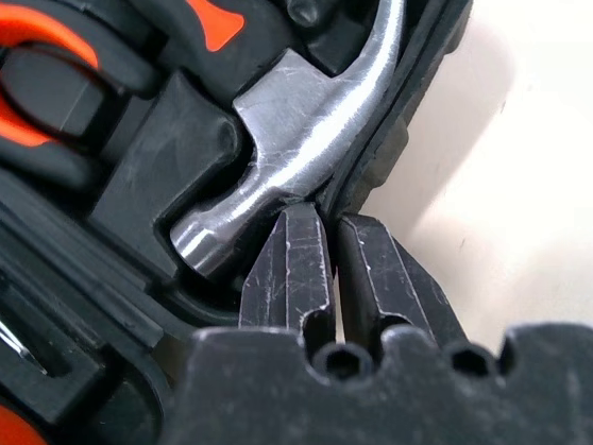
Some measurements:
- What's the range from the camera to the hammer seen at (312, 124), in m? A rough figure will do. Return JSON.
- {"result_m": 0.11}
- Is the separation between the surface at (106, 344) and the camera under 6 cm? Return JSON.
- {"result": false}
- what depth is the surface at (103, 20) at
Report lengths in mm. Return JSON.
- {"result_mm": 123}
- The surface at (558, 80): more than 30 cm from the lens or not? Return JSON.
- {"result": false}
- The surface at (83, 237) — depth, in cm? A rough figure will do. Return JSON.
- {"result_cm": 12}
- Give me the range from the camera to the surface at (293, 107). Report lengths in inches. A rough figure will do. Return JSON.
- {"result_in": 4}
